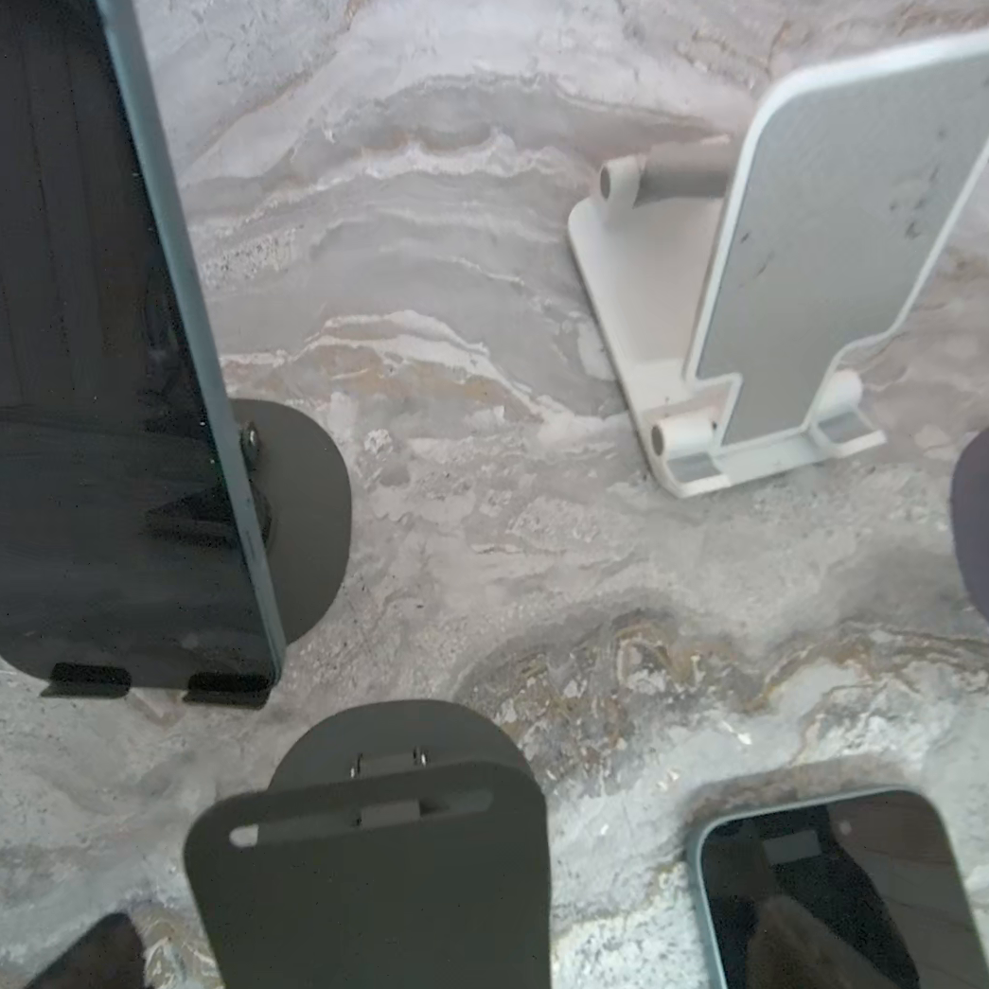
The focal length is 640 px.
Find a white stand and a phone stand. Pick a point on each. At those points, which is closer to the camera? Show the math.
White stand: at (758, 260), depth ≈ 15.1 cm
Phone stand: at (373, 895), depth ≈ 10.0 cm
Comparison: 10.0 < 15.1
Answer: phone stand
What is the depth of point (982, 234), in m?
0.24
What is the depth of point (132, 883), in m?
0.18
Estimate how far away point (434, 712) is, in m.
0.19
